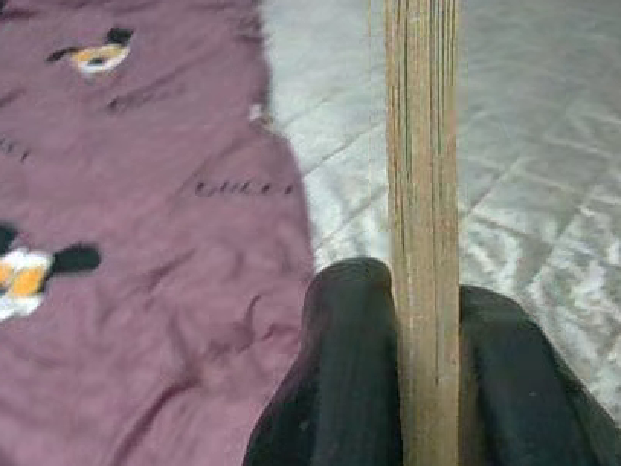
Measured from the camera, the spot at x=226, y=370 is 47.9cm away.
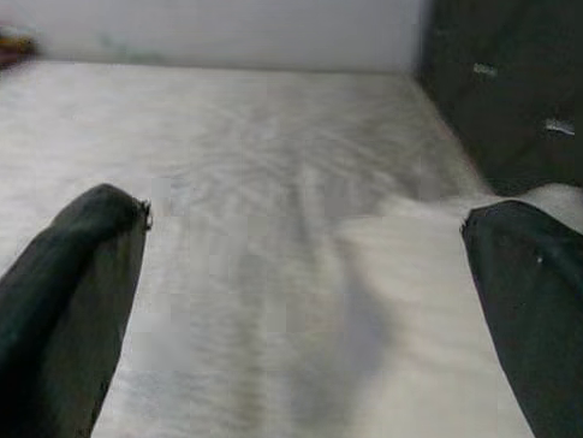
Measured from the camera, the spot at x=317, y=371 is 54.4cm away.
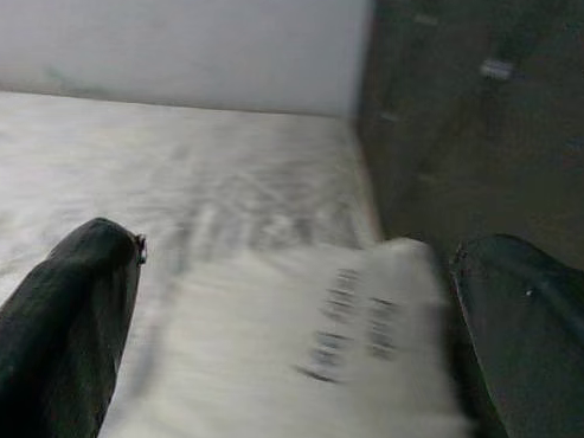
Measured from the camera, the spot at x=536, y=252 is 8.9cm away.
